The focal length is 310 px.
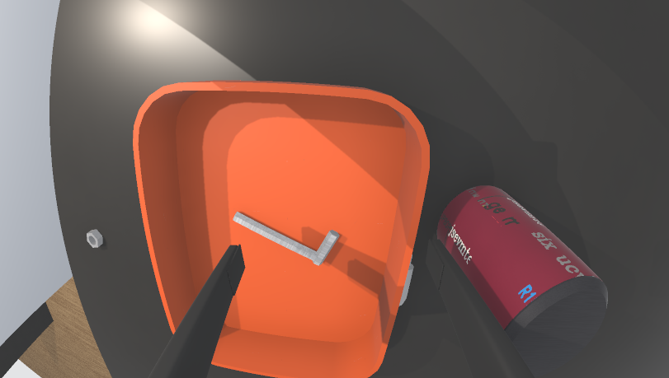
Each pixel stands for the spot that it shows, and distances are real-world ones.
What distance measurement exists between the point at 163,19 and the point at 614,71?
35.5 cm

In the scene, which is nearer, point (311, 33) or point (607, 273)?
point (311, 33)

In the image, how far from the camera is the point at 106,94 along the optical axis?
194 mm

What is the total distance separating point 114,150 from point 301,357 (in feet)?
0.785

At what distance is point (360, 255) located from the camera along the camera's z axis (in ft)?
0.743

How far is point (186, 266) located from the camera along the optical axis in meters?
0.233

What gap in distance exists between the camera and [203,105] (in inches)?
7.57

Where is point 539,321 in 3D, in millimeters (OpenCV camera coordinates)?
(83, 54, 98)

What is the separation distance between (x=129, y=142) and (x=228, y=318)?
18.0 centimetres

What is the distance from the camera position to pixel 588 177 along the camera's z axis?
19.8cm

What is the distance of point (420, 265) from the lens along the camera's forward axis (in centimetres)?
23.1

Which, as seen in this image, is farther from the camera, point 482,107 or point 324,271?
point 324,271

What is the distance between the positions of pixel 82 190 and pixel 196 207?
136 mm

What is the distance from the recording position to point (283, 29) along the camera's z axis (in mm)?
176

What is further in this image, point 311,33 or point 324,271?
point 324,271

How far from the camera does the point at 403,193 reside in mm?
192

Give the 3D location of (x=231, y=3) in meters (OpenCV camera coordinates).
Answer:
(-0.068, -0.123, 0.170)
